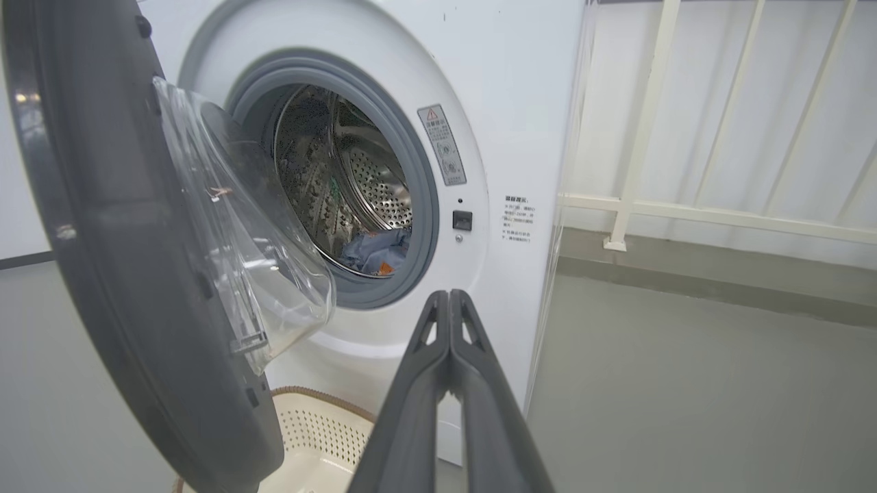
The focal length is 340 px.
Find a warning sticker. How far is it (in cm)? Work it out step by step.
Position in the image: (430, 114)
Edges: (428, 107), (458, 184)
Span in the image = √((458 − 428)² + (184 − 107)²) = 83 px
Real span ≈ 7.9 cm
Distance = focal length × real span ÷ span in the image = 340 × 7.9 ÷ 83 = 32.4 cm
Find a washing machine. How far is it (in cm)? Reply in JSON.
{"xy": [397, 96], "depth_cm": 32.6}
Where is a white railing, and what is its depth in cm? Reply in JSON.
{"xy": [625, 204], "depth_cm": 101.6}
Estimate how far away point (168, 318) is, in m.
0.138
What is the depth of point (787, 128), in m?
0.825
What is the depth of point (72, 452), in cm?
58.2
